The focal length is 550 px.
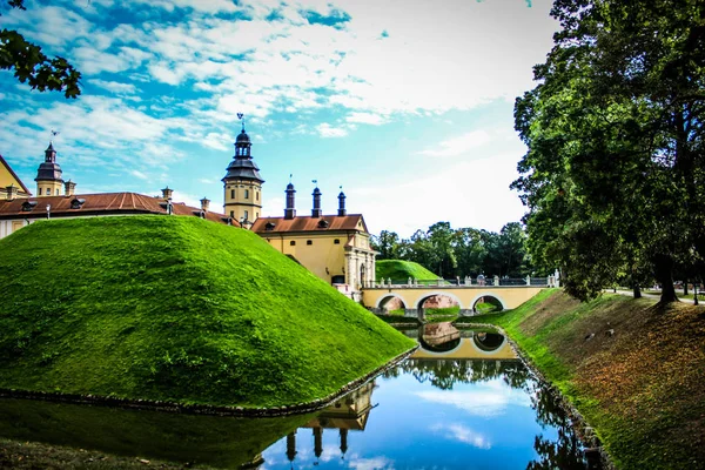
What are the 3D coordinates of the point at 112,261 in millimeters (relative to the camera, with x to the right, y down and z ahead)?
(-14152, 1557, 32344)

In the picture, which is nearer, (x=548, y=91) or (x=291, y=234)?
(x=548, y=91)

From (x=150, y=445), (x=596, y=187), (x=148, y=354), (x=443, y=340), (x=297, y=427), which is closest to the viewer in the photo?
(x=596, y=187)

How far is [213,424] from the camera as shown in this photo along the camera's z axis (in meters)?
18.5

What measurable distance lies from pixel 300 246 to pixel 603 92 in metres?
55.1

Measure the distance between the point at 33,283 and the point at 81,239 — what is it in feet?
19.9

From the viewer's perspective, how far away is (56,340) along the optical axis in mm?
25453

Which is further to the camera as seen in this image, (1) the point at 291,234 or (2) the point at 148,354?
(1) the point at 291,234

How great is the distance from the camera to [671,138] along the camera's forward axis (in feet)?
43.9

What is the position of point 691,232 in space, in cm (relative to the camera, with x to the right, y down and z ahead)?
(905, -8, 1466)

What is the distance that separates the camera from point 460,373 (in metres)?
30.9

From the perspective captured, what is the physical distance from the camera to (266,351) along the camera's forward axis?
23.7 metres

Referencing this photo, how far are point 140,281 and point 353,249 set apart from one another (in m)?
36.7

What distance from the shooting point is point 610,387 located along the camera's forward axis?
58.4 feet

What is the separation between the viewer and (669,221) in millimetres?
13812

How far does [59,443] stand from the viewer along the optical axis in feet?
51.1

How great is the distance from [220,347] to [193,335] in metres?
1.77

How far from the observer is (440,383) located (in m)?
27.8

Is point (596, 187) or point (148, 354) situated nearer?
point (596, 187)

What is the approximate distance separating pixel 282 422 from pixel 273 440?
6.94 feet

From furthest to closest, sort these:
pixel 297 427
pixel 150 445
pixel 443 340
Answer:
1. pixel 443 340
2. pixel 297 427
3. pixel 150 445

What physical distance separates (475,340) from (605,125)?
3581 centimetres

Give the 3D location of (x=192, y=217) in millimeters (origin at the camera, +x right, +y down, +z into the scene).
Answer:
(-11856, -1259, 40594)
